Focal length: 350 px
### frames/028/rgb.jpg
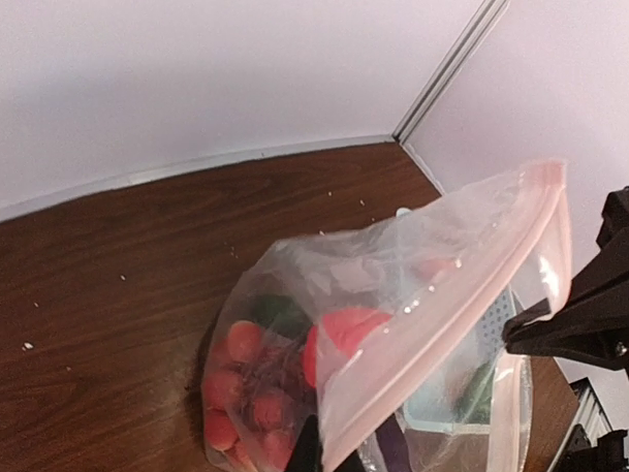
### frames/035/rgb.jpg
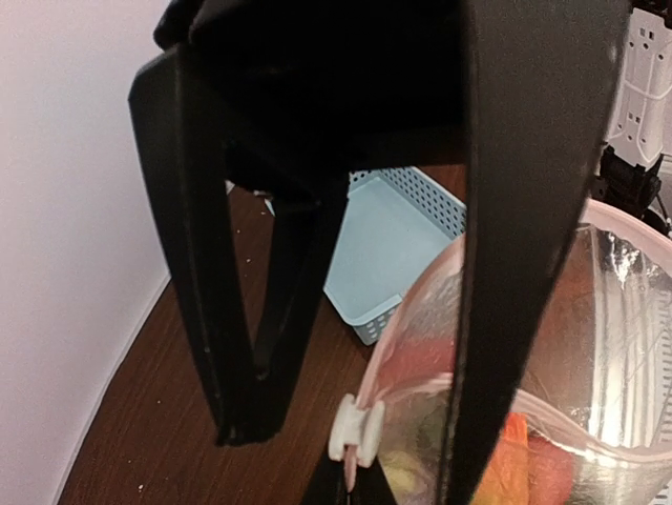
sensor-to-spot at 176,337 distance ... 533 millimetres
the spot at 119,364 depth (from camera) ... 530 millimetres
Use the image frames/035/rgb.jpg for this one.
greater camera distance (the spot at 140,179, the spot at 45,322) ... The spot at 140,179
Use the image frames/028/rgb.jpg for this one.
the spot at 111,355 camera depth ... 305 millimetres
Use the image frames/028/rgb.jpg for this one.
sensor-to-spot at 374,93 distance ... 620 millimetres
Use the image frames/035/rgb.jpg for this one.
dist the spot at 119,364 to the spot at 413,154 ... 647 millimetres
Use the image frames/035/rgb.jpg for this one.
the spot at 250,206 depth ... 686 millimetres
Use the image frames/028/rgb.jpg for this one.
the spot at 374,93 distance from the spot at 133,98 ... 432 millimetres
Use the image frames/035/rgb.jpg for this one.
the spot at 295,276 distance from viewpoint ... 86 millimetres
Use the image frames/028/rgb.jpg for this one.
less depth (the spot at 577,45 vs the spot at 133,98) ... The spot at 133,98
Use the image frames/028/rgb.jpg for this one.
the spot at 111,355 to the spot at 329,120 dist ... 522 millimetres
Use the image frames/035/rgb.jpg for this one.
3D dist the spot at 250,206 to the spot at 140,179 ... 227 millimetres
